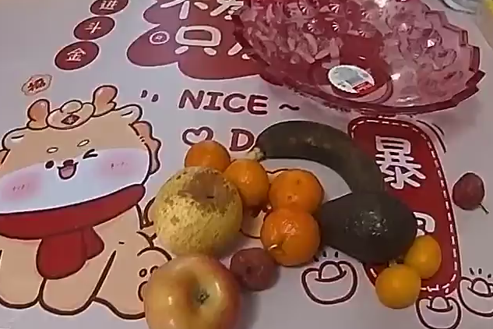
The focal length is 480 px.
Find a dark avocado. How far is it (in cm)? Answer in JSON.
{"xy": [368, 226], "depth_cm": 34.5}
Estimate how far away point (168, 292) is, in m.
0.295
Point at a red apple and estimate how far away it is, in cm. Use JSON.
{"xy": [193, 304], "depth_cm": 29.6}
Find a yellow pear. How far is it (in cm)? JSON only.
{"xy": [197, 212], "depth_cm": 33.4}
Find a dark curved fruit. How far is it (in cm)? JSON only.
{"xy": [324, 152], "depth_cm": 42.4}
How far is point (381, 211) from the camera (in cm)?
34.7
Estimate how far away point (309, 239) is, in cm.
34.9
